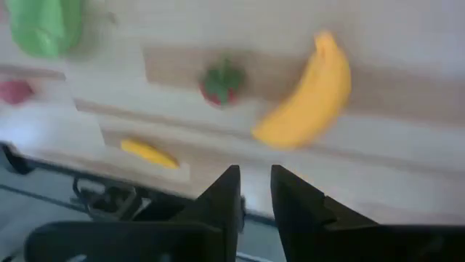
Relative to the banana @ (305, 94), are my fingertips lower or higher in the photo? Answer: lower
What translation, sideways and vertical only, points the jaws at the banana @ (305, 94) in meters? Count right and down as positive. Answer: 0.040, -0.022
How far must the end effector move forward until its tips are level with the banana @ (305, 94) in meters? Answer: 0.069
